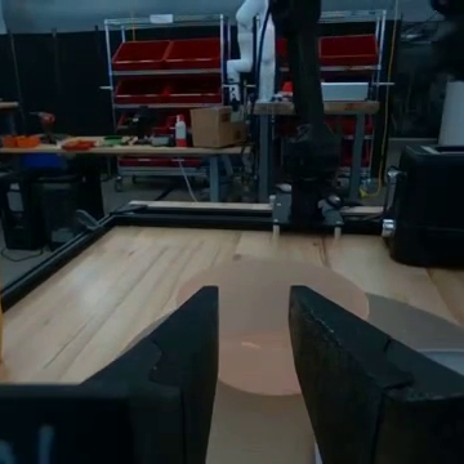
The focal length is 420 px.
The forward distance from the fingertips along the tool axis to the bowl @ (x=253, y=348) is 24.5 cm.
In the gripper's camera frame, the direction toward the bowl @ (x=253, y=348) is down.
